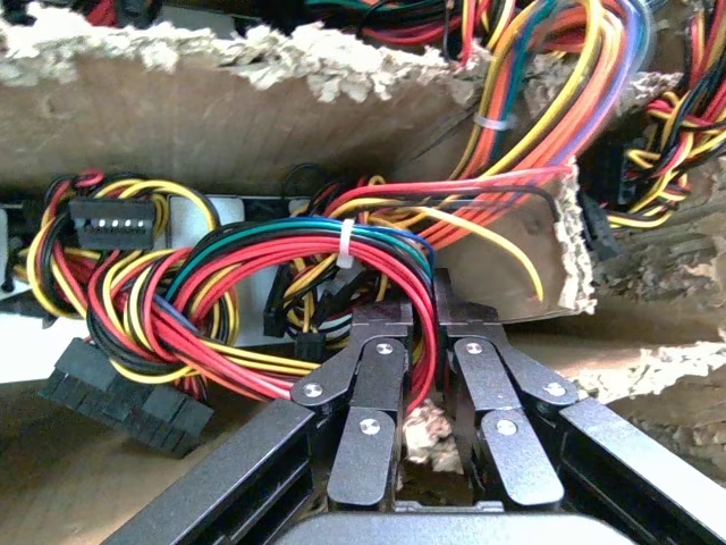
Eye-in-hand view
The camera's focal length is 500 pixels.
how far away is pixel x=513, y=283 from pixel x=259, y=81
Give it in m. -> 0.092 metres
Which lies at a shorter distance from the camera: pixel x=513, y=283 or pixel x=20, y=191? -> pixel x=513, y=283
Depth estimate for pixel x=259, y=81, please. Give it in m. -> 0.131 metres
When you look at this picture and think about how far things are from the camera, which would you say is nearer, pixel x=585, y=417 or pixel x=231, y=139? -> pixel x=585, y=417
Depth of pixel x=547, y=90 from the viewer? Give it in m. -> 0.131 metres
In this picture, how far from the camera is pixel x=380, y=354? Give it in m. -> 0.113 metres
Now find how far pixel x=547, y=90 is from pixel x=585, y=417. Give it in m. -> 0.087 metres
